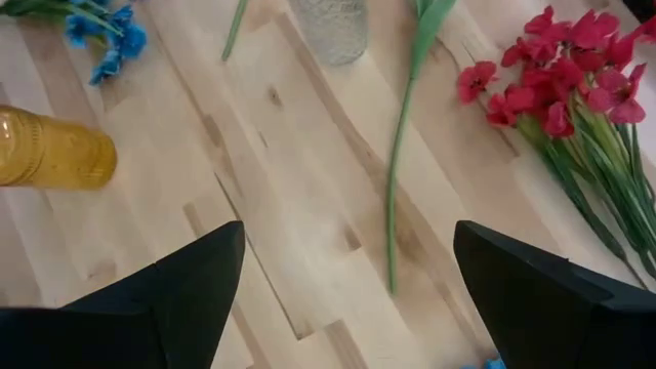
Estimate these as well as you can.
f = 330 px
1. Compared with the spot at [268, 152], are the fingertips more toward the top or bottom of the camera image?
The fingertips are closer to the bottom edge than the spot at [268, 152].
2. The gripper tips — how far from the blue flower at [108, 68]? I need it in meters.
approx 0.345 meters
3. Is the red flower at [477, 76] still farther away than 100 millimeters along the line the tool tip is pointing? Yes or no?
Yes.
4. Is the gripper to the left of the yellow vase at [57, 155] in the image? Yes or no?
No.
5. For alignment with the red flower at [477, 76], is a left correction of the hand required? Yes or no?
No.
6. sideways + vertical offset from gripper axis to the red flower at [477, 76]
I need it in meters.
It's 0.112 meters right and 0.041 meters up.
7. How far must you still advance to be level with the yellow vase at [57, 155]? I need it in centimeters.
It's 16.4 centimeters.
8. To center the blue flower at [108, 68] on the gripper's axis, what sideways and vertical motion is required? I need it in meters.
Move 0.230 meters left and 0.046 meters up.
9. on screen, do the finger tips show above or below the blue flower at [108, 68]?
In the picture, the finger tips are below the blue flower at [108, 68].
